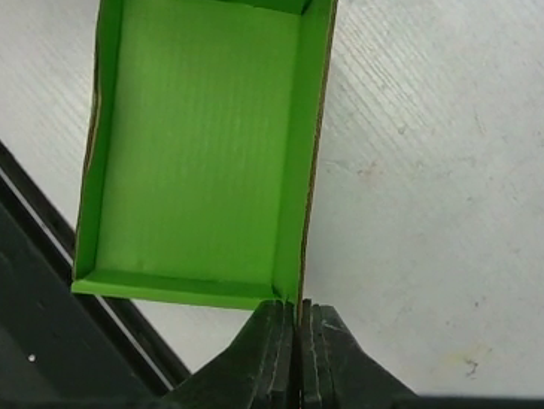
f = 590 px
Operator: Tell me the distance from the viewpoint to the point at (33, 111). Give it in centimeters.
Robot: about 27.8 cm
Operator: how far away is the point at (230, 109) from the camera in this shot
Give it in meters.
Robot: about 0.256 m
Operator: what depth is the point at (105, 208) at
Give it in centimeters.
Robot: about 25.5 cm
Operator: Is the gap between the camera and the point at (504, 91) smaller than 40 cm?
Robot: yes
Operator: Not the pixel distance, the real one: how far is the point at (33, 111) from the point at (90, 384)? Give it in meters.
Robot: about 0.133 m
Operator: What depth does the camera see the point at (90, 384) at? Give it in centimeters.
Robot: about 28.6 cm
